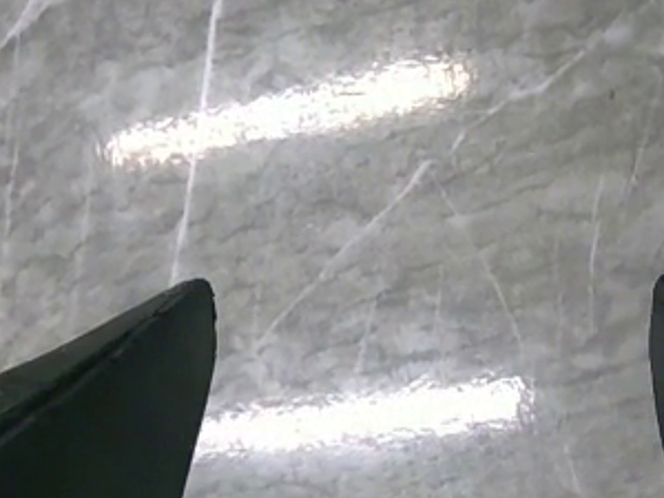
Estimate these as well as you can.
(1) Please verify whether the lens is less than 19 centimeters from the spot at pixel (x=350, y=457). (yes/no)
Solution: No
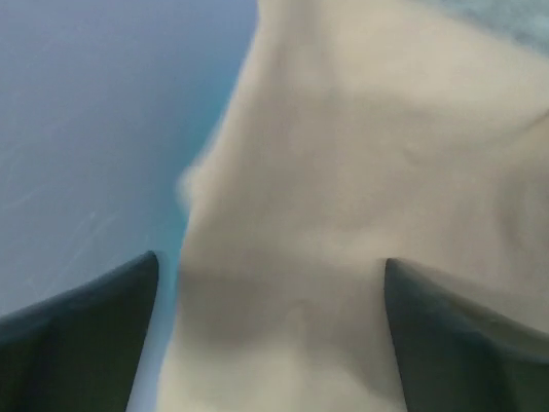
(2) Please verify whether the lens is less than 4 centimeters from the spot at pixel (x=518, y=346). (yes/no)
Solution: No
